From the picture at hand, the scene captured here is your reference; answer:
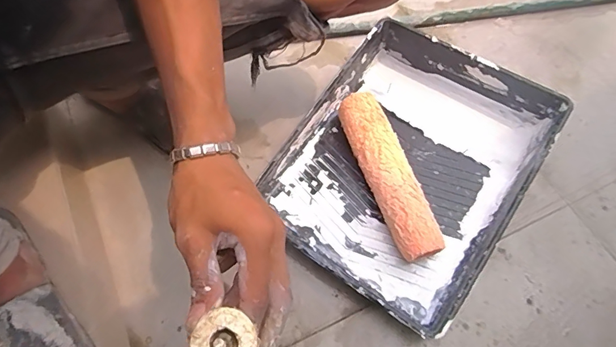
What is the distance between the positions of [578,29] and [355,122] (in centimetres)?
44.4

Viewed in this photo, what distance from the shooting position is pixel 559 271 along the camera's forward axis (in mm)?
558

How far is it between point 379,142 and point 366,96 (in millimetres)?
74

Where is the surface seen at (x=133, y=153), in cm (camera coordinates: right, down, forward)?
(-26.8, -3.1, 62.8)

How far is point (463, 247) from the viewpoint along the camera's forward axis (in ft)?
1.779

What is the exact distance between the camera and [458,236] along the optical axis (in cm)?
54.7

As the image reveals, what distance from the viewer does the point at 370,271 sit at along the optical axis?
0.531 m

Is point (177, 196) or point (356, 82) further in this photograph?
point (356, 82)

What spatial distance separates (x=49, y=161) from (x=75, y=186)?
0.296ft

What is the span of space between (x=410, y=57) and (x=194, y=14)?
0.435m

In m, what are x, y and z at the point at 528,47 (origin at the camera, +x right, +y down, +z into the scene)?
(0.355, -0.204, 0.706)

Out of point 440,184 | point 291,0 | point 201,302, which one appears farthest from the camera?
point 440,184

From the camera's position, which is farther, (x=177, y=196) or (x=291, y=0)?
(x=291, y=0)

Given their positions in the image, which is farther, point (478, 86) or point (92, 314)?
point (478, 86)

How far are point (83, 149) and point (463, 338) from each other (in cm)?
58.1

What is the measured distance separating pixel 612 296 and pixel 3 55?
2.288 ft

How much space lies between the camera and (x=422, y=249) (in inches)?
19.53

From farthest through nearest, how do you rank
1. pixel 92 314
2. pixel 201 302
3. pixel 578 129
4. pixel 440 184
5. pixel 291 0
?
pixel 578 129, pixel 440 184, pixel 92 314, pixel 291 0, pixel 201 302

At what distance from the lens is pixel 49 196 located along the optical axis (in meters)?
0.499

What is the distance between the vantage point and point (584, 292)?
0.546 m

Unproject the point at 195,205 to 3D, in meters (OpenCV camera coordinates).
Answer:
(-0.078, 0.022, 0.289)

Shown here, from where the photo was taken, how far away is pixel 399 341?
0.516m

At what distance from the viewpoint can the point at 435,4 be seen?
29.15 inches
